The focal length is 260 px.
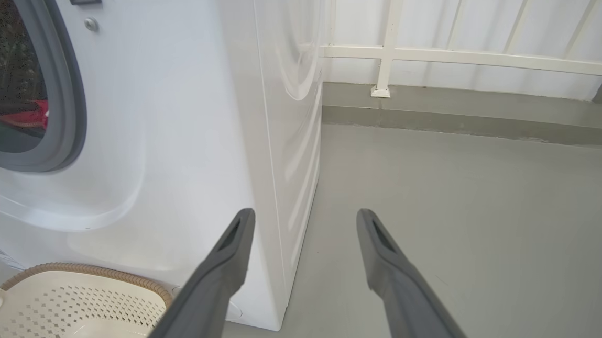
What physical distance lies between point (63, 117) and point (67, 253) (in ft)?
0.864

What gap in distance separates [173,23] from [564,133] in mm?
1116

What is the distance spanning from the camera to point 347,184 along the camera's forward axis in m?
0.667

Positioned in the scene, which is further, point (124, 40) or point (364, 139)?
point (364, 139)

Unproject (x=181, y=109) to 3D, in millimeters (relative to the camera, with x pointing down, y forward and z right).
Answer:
(-37, 156, -74)

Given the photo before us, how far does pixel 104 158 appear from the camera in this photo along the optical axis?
9.09 inches

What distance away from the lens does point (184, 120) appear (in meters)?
0.161

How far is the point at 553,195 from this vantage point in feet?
2.018

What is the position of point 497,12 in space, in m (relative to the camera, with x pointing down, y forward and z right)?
(-0.490, 0.784, 0.615)

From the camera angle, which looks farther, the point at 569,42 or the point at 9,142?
the point at 569,42

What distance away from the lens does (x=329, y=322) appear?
416 mm

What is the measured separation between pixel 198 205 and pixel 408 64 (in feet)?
3.241

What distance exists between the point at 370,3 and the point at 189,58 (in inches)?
34.39

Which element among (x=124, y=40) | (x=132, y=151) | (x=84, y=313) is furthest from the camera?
(x=84, y=313)

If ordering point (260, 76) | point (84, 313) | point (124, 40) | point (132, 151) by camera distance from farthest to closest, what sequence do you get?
point (84, 313)
point (132, 151)
point (260, 76)
point (124, 40)

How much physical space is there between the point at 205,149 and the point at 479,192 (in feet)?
2.272

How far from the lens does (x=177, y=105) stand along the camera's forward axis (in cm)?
15.5

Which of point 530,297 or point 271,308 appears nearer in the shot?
point 271,308

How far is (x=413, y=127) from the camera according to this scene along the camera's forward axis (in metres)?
0.871

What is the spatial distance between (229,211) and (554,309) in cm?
57.0

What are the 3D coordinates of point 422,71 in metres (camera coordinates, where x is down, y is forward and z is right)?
(-0.367, 0.970, 0.459)

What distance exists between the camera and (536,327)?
15.51 inches

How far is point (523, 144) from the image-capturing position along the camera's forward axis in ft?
2.569
